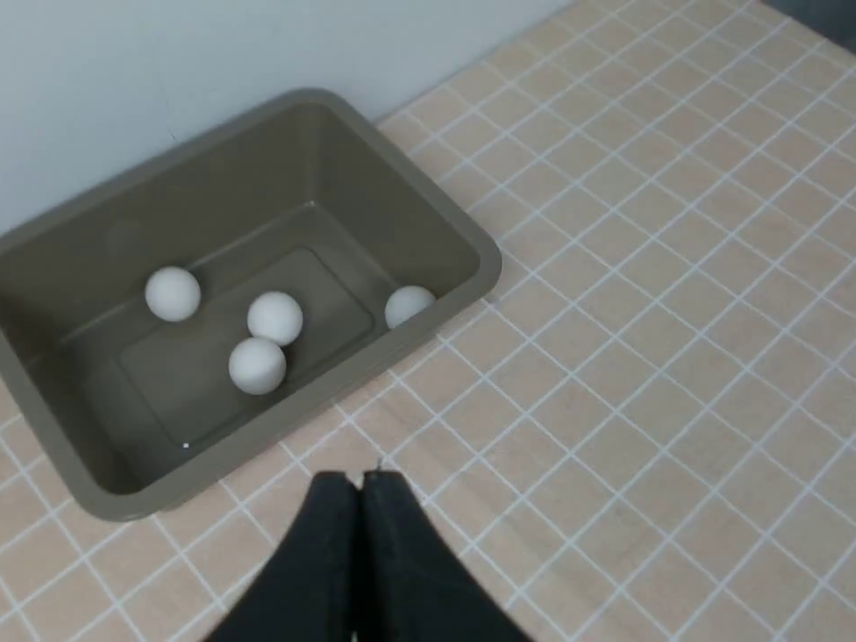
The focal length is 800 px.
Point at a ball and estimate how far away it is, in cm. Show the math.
Location: (173, 286)
Edge pixels: (145, 285), (198, 302)
Apparent size = √((198 − 145)² + (302 − 285)²) = 56 px
True size ≈ 4.0 cm
Depth = focal length × true size ÷ apparent size = 800 × 4.0 ÷ 56 = 57.1 cm
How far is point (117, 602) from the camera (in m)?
0.500
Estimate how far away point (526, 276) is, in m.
0.627
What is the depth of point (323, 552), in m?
0.091
